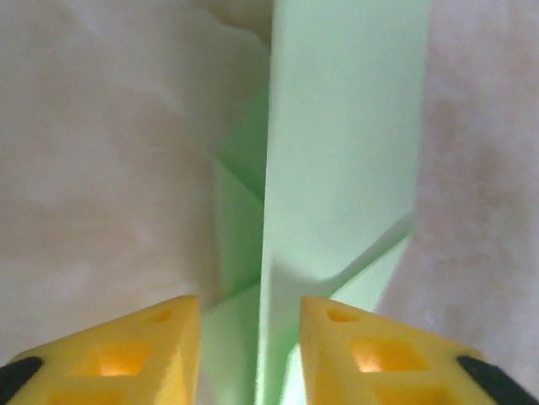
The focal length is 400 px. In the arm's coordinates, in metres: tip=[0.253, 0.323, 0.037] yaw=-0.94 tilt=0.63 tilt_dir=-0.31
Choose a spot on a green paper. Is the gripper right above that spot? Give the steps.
Green paper: at (352, 6)
Where the gripper would land: (198, 274)
Gap right in the image ≈ 0.059 m
Gap up in the image ≈ 0.086 m
Image right, in the arm's axes = (cos(yaw), sin(yaw)) = (cos(-0.94), sin(-0.94)) = (0.590, -0.808)
Image up, in the arm's axes = (-sin(yaw), cos(yaw)) = (0.808, 0.590)
Move = gap right × image right + gap up × image up = 0.059 × (0.590, -0.808) + 0.086 × (0.808, 0.590) = (0.104, 0.003) m
Target = tip + move = (0.253, 0.323) + (0.104, 0.003) = (0.357, 0.326) m
Length of the move = √(0.104² + 0.003²) = 0.104 m
Lined up (within 0.02 m)? 0.104 ≥ 0.02, so no
